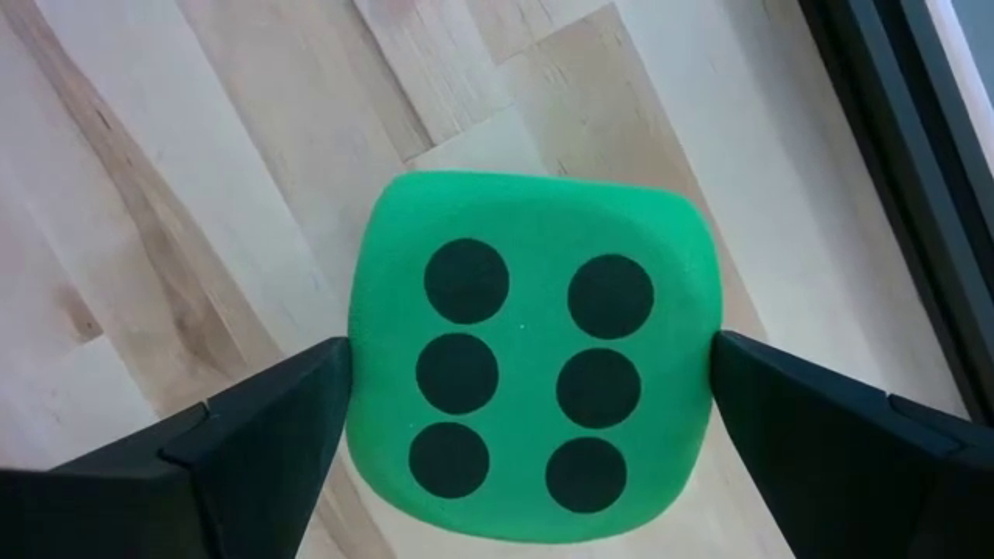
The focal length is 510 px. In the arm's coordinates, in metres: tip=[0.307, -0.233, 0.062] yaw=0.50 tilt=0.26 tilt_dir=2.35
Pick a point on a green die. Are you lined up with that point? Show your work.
Green die: pixel (536, 309)
Where the gripper would land: (542, 364)
Offset right in the image ≈ -0.001 m
Offset up in the image ≈ 0.012 m
Image right, in the arm's axes = (cos(yaw), sin(yaw)) = (cos(0.50), sin(0.50)) = (0.878, 0.479)
Image up, in the arm's axes = (-sin(yaw), cos(yaw)) = (-0.479, 0.878)
Move = offset right * image right + offset up * image up = -0.001 * (0.878, 0.479) + 0.012 * (-0.479, 0.878) = (-0.007, 0.010) m
Goal = tip + move = (0.307, -0.233) + (-0.007, 0.010) = (0.300, -0.223) m
Distance to move = sqrt((-0.007)^2 + 0.010^2) = 0.012 m
Lined up (within 0.02 m)? 0.012 < 0.02, so yes
